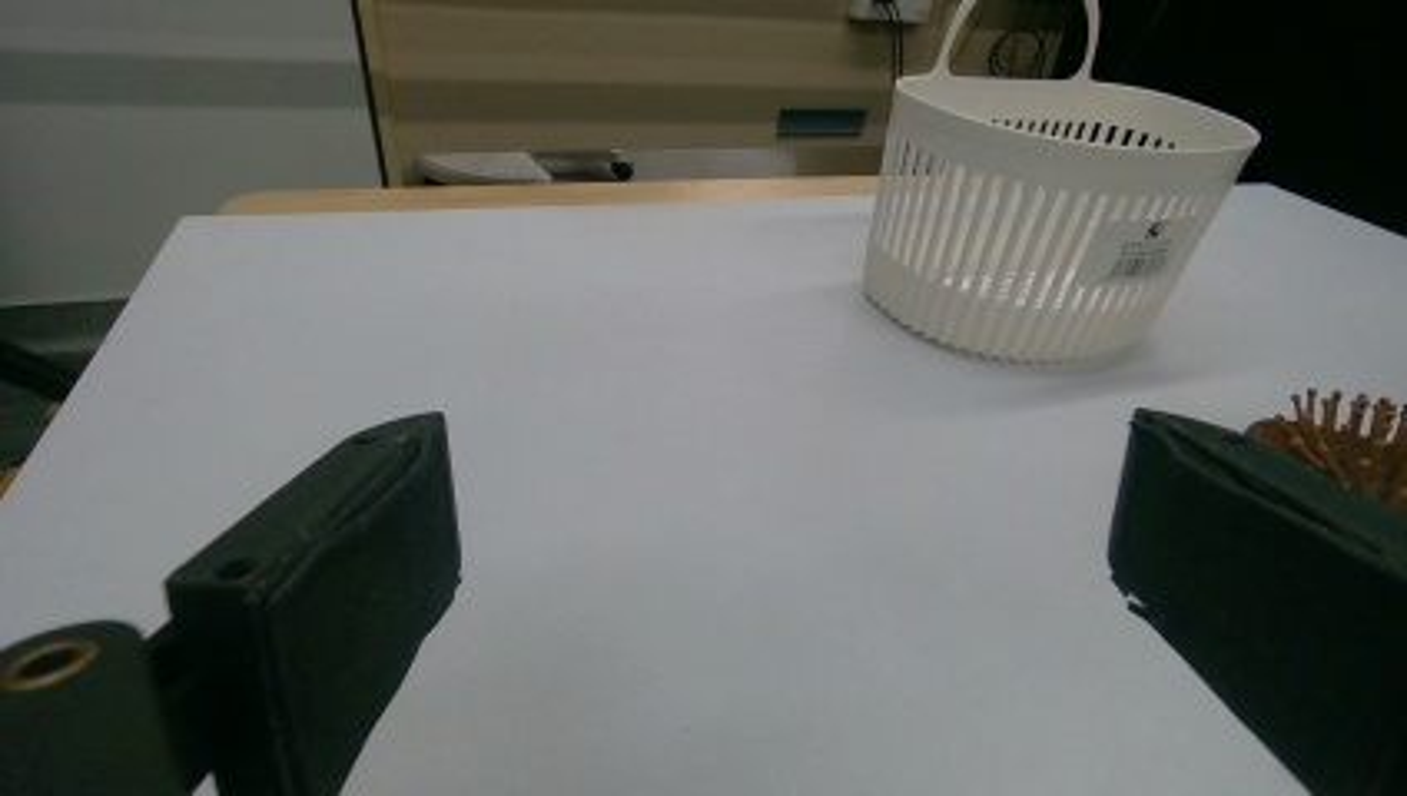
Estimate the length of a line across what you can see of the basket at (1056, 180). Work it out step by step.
Actual size ≈ 15.0 cm
Edges: (894, 103), (1184, 271)
Size in pixels = √((1184 - 894)² + (271 - 103)²) = 335 px
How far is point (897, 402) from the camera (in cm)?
29.7
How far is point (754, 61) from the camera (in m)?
1.47
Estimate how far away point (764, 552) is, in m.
0.22
